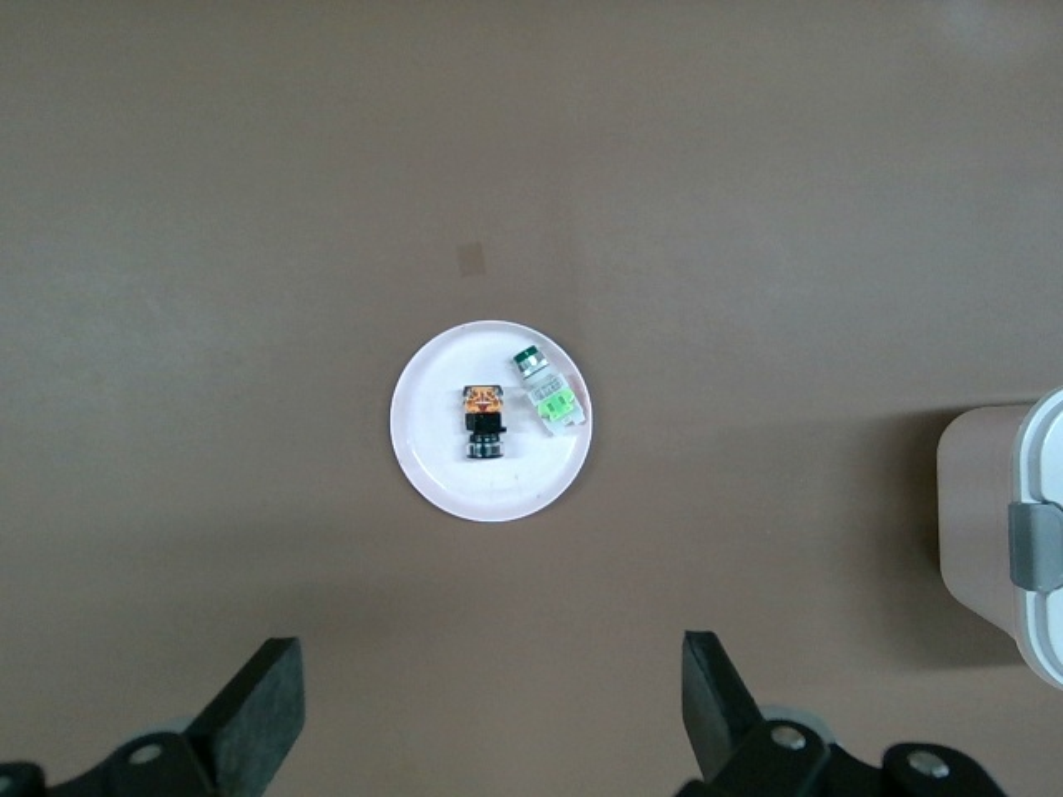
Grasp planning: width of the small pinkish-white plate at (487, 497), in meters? 0.186 meters
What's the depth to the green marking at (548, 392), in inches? 22.8 inches
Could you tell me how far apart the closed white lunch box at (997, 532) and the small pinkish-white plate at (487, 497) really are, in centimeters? 43.3 centimeters
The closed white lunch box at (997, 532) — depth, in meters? 0.523 meters
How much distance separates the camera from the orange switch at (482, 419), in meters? 0.580 meters
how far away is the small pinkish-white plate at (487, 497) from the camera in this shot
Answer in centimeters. 60.8 centimeters
